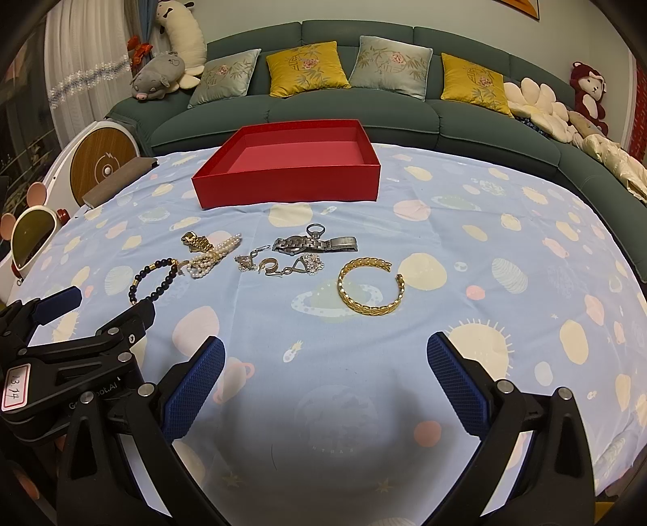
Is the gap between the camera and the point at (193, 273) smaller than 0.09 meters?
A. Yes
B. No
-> B
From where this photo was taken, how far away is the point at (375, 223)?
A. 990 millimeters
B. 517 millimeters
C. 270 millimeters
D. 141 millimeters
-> C
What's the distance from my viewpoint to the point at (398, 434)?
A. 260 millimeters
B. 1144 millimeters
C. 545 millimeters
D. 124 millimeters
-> D
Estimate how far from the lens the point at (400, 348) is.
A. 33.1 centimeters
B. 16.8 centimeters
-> B
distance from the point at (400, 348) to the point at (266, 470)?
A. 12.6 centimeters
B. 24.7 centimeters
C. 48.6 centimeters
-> A
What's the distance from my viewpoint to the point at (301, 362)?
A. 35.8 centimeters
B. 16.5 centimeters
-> B
